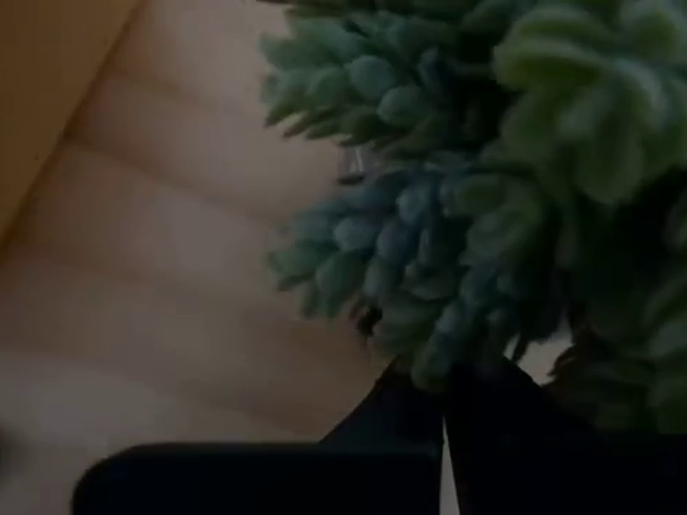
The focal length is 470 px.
Question: What's the z-distance of the succulent plant at <525, 186> from the camera? Answer in a sentence.
Answer: Measured from the camera, the succulent plant at <525, 186> is 6.4 cm away.

Question: How far into the scene is the surface at <73, 401>, counting from the camera? Answer in a sentence.
Answer: The camera sees the surface at <73, 401> at a depth of 11.7 cm.

Question: Which is at less depth: the surface at <345, 169> or the surface at <66, 115>? Answer in a sentence.
Answer: Comparing how far the surface at <345, 169> and the surface at <66, 115> are from the camera, the nearer is the surface at <66, 115>.

Question: When you look at this photo, can you tell me which of the two, the surface at <606, 376> or the surface at <218, 358>, is positioned farther away from the camera that took it? Answer in a sentence.
Answer: Of the pair the surface at <606, 376> and the surface at <218, 358>, the one farther out is the surface at <218, 358>.

Question: Is the surface at <168, 303> in excess of 30 cm from the lens?
Answer: no

Question: Camera distance of the surface at <219, 233>? Answer in a sentence.
Answer: In camera coordinates, the surface at <219, 233> has a depth of 13.8 cm.

Question: Measure how far the succulent plant at <525, 186> and the surface at <66, 115> are from each other. Answer in a sentence.
Answer: The real-world distance between the succulent plant at <525, 186> and the surface at <66, 115> is approximately 11.9 cm.

